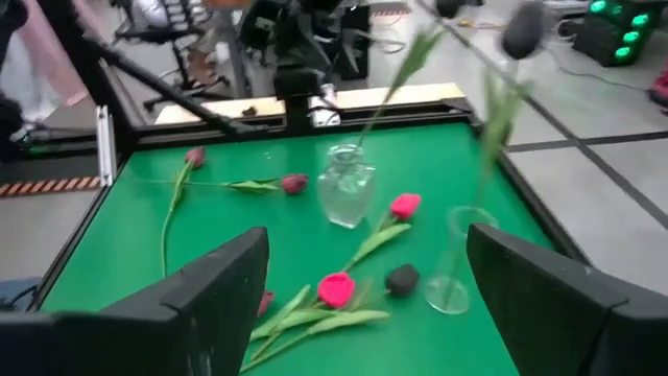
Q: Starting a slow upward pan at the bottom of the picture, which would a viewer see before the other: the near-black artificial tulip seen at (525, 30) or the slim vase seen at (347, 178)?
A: the slim vase
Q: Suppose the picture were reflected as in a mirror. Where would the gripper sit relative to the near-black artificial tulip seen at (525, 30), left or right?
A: right
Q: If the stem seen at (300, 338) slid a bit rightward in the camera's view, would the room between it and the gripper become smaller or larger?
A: smaller
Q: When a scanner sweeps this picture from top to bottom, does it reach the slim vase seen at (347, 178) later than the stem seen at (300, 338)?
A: no
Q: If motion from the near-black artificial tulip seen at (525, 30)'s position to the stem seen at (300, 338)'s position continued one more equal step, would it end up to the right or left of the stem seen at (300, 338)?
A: left
